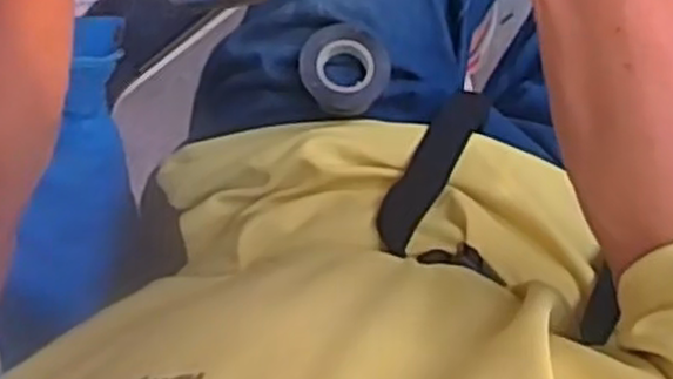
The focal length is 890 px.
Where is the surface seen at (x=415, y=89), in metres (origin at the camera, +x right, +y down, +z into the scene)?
(0.058, -0.074, 0.655)

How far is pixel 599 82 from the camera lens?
33.2cm

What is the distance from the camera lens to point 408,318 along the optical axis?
397mm

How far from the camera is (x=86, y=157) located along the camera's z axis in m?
0.67

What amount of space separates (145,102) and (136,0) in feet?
0.92

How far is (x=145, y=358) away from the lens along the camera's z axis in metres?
0.35

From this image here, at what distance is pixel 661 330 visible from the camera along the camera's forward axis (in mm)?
362

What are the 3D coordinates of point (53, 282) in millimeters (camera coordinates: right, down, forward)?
(-178, 57, 637)

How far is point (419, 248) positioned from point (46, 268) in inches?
9.79

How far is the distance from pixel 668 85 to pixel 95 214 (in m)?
0.47

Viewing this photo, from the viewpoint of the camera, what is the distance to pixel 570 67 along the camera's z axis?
0.34 meters

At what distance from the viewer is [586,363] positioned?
366 millimetres

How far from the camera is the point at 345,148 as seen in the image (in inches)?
24.00

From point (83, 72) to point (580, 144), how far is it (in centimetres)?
40.9

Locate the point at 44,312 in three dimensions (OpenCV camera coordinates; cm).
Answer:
(-18.0, 7.5, 62.6)

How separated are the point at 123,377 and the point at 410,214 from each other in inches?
9.39

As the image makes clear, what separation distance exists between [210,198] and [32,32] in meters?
0.24

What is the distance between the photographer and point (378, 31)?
0.65m
